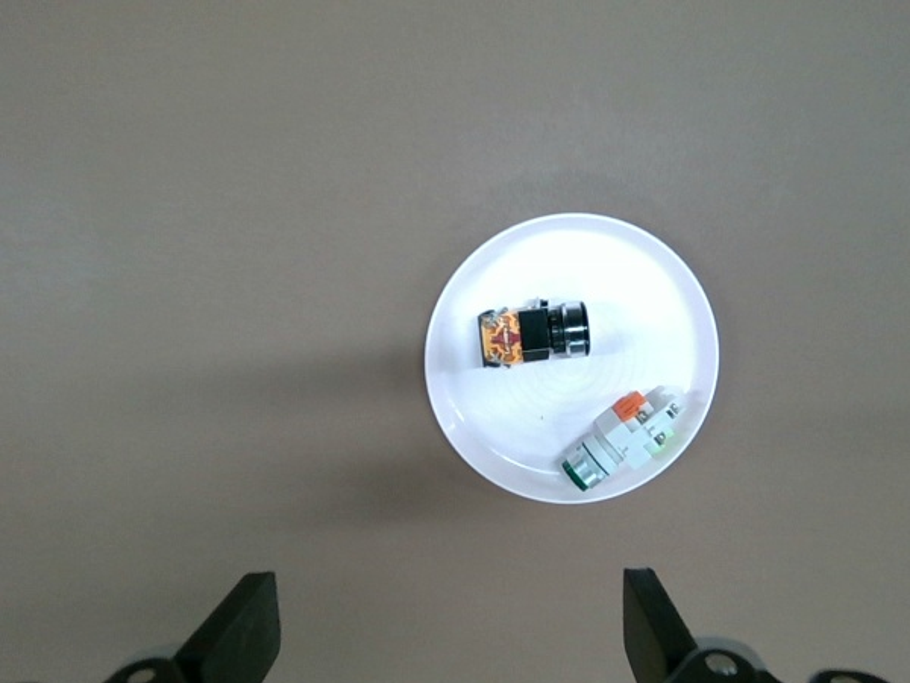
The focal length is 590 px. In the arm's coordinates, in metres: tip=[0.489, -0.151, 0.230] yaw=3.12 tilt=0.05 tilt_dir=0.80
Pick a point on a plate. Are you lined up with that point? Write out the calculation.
Plate: at (510, 421)
Going straight down, the gripper lands at: (480, 405)
Offset right in the image ≈ 0.020 m
Offset up in the image ≈ -0.012 m
Image right, in the arm's axes = (cos(yaw), sin(yaw)) = (cos(3.12), sin(3.12)) = (-1.000, 0.022)
Image up, in the arm's axes = (-sin(yaw), cos(yaw)) = (-0.022, -1.000)
Move = offset right × image right + offset up × image up = 0.020 × (-1.000, 0.022) + (-0.012) × (-0.022, -1.000) = (-0.020, 0.012) m
New position = tip + move = (0.489, -0.151) + (-0.020, 0.012) = (0.469, -0.139) m
Length of the move = √((-0.020)² + 0.012²) = 0.023 m
Lined up (within 0.02 m)? 0.023 ≥ 0.02, so no
